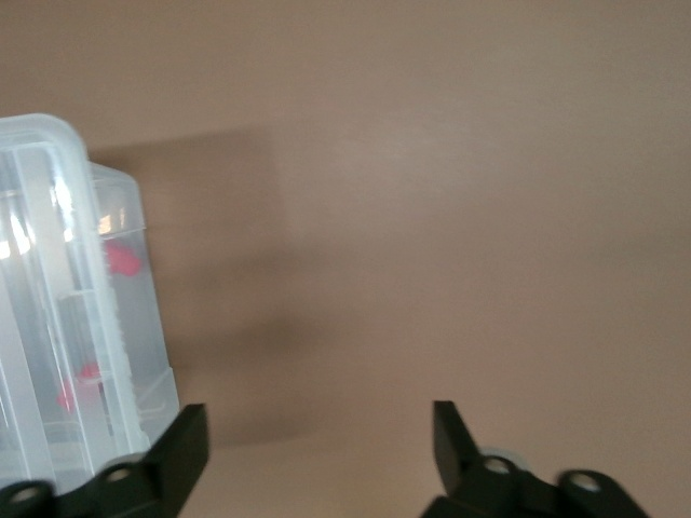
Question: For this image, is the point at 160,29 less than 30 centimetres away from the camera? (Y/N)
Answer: N

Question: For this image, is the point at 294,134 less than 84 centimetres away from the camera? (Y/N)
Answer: Y

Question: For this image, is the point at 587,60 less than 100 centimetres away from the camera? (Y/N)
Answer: Y

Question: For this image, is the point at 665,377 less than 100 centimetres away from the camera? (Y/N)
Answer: Y

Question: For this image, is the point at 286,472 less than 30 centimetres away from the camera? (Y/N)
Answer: N

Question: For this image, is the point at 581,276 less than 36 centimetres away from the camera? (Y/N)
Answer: N

